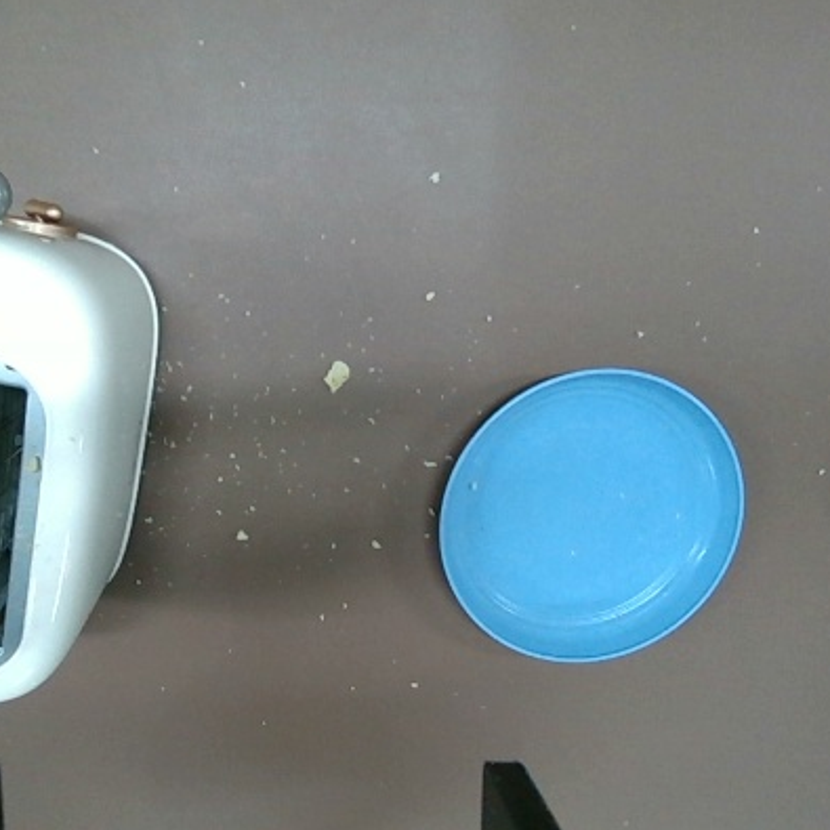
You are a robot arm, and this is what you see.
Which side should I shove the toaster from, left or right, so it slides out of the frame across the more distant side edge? left
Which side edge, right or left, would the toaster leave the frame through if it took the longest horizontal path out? right
